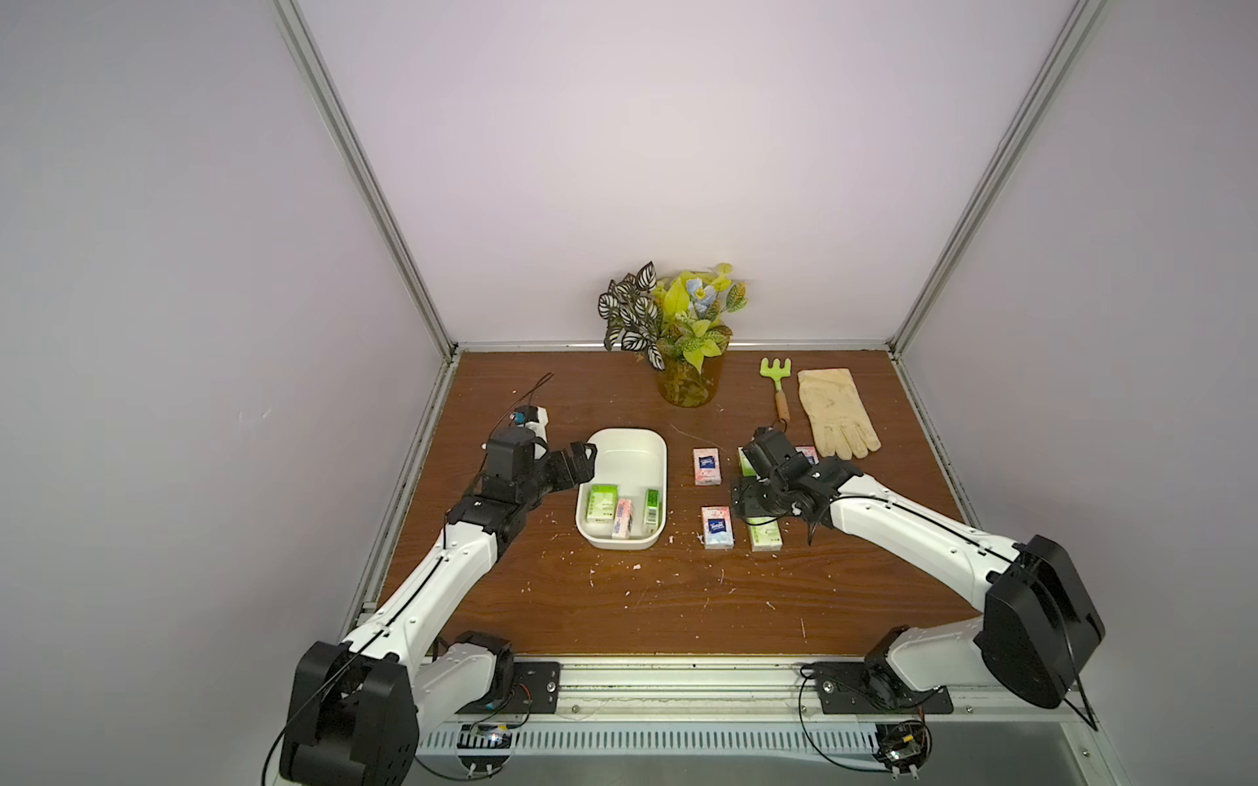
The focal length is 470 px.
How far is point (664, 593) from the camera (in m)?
0.848
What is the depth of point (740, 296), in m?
1.001
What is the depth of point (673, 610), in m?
0.830
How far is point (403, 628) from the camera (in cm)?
44.7
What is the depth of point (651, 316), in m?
0.961
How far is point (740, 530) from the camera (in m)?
0.917
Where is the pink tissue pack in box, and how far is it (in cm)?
(719, 530), 89.1 cm
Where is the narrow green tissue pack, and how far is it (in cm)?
(652, 522), 87.0 cm
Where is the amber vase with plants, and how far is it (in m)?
(679, 318), 0.982 m
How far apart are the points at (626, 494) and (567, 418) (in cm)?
24.3
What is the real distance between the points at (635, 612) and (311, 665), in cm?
52.0
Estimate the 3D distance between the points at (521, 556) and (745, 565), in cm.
41.9
